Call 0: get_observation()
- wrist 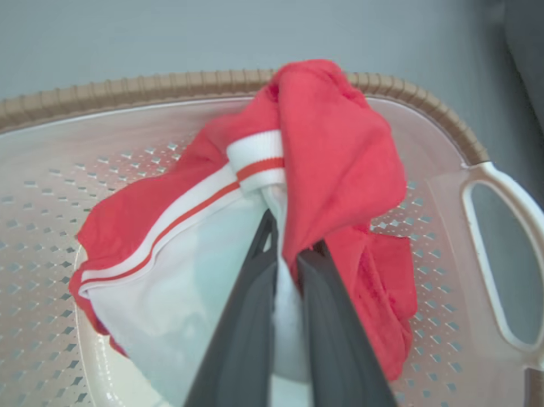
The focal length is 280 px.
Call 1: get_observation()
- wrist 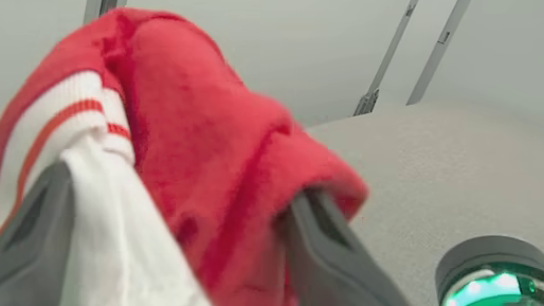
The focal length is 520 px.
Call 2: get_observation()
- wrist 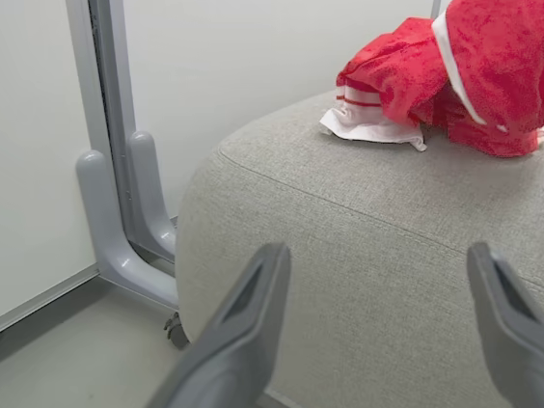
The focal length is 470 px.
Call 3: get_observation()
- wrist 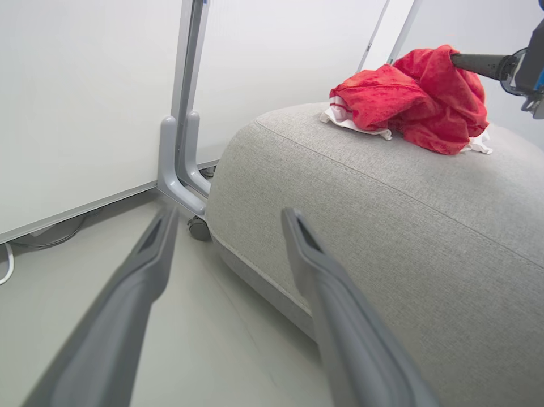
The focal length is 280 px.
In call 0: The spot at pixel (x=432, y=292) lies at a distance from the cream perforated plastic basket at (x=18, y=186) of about 24.8 cm.
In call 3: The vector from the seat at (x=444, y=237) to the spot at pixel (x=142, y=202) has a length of 66.6 cm.
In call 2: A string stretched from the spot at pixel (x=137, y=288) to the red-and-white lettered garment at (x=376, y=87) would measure 47.1 cm.
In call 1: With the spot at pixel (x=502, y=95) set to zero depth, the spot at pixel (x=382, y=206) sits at -85.3 cm.
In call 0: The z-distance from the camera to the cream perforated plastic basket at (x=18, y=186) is 15.2 cm.
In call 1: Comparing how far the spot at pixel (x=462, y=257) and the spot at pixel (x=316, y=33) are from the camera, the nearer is the spot at pixel (x=462, y=257).
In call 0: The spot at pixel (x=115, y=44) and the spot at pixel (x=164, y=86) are 24.3 cm apart.
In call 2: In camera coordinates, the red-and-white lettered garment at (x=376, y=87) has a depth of 39.5 cm.
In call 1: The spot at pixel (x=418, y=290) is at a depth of 50.3 cm.
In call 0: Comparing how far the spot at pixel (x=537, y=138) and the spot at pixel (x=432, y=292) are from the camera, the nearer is the spot at pixel (x=432, y=292).
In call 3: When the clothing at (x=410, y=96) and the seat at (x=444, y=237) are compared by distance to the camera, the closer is the seat.
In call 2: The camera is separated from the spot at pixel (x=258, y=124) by 50.4 cm.
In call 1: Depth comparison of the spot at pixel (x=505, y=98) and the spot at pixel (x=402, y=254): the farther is the spot at pixel (x=505, y=98).
